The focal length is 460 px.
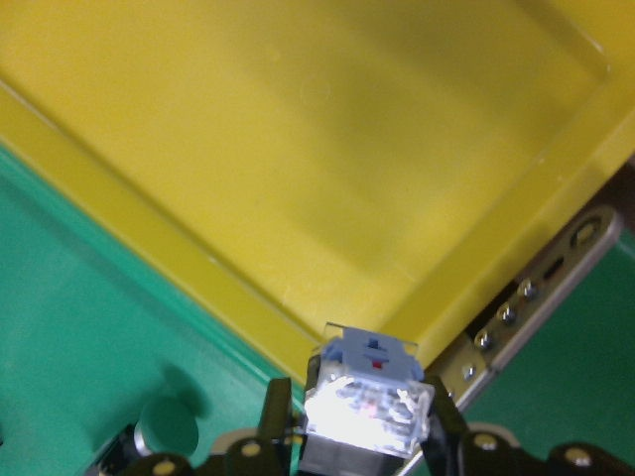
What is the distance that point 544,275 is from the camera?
7.89 inches

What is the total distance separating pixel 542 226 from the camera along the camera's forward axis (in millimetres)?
222

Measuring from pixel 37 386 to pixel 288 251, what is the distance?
0.183 meters

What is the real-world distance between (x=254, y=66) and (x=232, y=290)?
0.122m

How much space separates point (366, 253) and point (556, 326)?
0.103 m

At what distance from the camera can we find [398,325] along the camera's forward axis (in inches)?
10.17

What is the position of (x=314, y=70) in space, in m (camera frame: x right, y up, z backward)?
(-0.003, 0.088, -0.244)

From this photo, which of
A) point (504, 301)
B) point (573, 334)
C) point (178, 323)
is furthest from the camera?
point (178, 323)

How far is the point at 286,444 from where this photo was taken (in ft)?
0.418

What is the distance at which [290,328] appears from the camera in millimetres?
266

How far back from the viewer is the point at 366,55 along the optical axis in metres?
0.241

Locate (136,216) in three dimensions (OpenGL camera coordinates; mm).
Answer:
(-101, 12, -254)

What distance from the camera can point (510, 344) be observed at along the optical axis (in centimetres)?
19.5

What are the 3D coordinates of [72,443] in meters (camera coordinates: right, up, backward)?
(-0.159, -0.133, -0.296)

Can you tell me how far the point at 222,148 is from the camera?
0.255m

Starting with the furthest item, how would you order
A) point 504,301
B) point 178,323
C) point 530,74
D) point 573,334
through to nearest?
point 178,323 → point 530,74 → point 504,301 → point 573,334

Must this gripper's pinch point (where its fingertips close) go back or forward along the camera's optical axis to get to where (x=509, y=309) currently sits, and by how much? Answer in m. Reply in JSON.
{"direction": "forward", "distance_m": 0.041}

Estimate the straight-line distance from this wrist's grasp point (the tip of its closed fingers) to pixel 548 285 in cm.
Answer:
9.9

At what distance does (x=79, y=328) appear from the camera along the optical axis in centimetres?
27.8

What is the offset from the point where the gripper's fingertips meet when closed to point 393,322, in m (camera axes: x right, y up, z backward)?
(0.030, 0.009, -0.103)

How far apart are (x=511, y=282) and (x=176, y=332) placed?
0.616 feet

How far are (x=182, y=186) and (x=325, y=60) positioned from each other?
0.344ft

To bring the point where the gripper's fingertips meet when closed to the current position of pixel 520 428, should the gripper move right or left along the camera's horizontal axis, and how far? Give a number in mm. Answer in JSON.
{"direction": "right", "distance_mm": 76}

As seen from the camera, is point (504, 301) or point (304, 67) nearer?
point (504, 301)

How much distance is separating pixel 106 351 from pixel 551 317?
0.245 metres

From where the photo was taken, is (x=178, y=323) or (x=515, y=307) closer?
(x=515, y=307)

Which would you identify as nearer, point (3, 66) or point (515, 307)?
point (515, 307)
